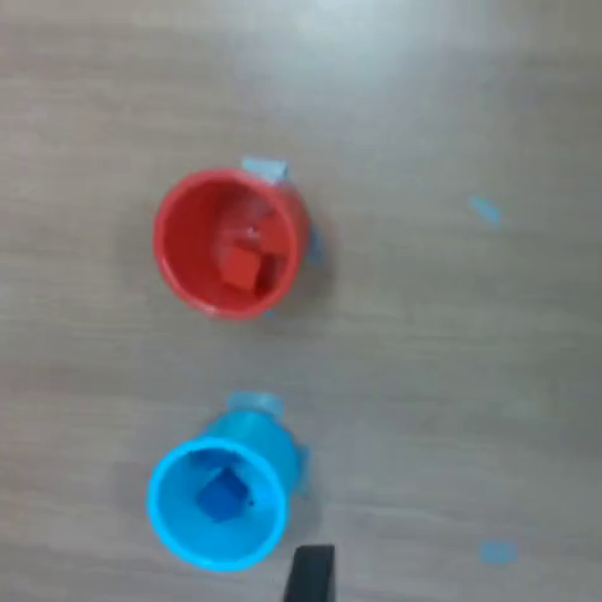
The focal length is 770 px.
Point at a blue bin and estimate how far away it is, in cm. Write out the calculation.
Location: (219, 493)
Edges: (192, 440), (270, 550)
Apparent size = sqrt((270 - 192)^2 + (550 - 440)^2) = 135 px
Actual size: about 9.6 cm
Distance from the camera = focal length * actual size / apparent size = 770 * 9.6 / 135 = 54.8 cm
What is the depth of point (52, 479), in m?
0.64
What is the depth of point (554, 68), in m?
0.52
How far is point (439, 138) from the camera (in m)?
0.54
